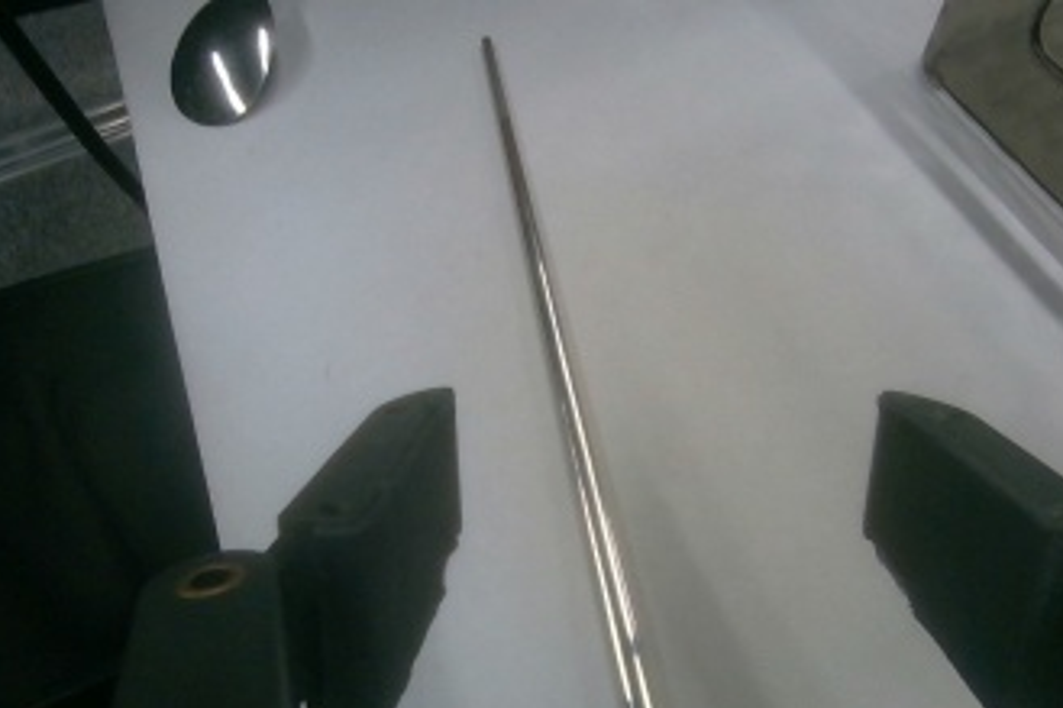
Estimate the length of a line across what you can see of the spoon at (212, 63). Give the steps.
Actual span ≈ 3.3 cm
Edge pixels: (172, 63), (273, 63)
Apparent span = 273 − 172 = 101 px
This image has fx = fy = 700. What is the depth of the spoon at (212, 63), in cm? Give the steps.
Depth = focal length × actual span ÷ apparent span = 700 × 3.3 ÷ 101 = 22.9 cm
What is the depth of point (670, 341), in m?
0.191
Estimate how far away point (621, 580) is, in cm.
16.5
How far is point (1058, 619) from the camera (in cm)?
7.0
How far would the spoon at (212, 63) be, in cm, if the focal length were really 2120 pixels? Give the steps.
Depth = focal length × actual span ÷ apparent span = 2120 × 3.3 ÷ 101 = 69.3 cm
